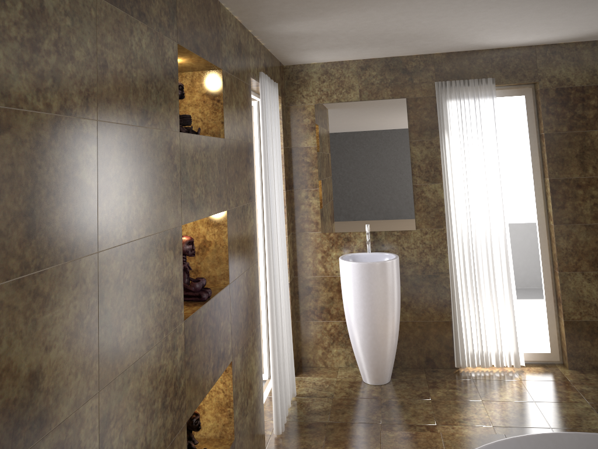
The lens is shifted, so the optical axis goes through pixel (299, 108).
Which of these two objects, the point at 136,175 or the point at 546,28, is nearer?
the point at 136,175

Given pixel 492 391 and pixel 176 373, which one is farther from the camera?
pixel 492 391

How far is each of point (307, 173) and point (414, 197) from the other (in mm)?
900

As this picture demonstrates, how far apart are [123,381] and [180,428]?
519 millimetres

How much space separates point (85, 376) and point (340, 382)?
3.00 m

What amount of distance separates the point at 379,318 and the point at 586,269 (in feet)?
5.41

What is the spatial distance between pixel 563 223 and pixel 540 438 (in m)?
1.77

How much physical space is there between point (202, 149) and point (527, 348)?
369 centimetres

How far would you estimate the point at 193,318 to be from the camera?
1989mm

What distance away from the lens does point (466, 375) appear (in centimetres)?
379

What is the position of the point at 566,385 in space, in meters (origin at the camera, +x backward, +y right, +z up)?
(-3.55, 1.88, -1.95)

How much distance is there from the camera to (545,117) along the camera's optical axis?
4.02 meters

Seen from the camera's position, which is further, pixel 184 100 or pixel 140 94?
pixel 184 100

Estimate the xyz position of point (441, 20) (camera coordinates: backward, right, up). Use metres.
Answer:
(-3.20, 0.91, 0.56)

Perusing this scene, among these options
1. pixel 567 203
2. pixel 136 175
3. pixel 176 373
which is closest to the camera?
pixel 136 175

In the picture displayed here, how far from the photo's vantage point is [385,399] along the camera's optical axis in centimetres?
348

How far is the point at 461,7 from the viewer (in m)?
2.96

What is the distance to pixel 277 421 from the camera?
305 centimetres

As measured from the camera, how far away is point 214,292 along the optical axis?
2.33m

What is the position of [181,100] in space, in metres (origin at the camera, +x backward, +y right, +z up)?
(-2.61, -0.61, 0.04)

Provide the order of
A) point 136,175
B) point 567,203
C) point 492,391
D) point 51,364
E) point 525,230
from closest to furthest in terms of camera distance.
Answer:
point 51,364 → point 136,175 → point 492,391 → point 567,203 → point 525,230

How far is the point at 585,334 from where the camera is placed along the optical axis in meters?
3.81

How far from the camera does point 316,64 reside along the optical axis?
4352 mm
